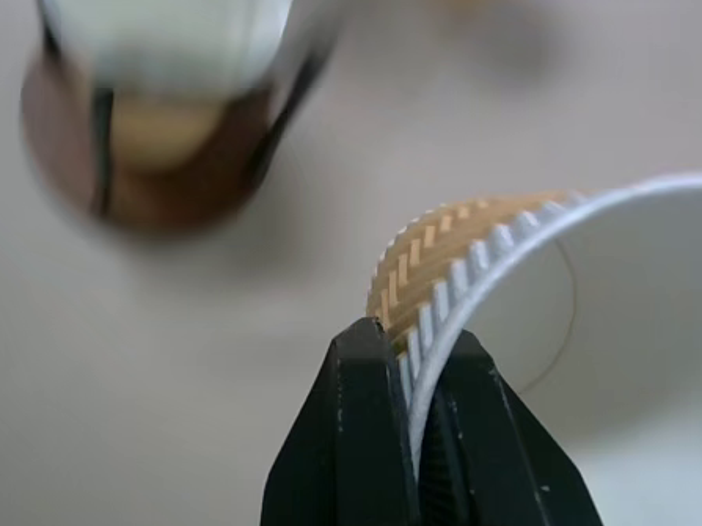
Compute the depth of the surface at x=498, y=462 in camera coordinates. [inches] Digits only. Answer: 2.5
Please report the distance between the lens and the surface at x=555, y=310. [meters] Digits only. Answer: 0.135
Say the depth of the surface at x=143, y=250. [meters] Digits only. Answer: 0.259
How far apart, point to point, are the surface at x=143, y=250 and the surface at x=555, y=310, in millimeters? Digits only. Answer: 181
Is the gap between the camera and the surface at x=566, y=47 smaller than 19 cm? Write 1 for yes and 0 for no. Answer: 0
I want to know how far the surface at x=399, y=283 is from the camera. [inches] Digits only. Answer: 3.6
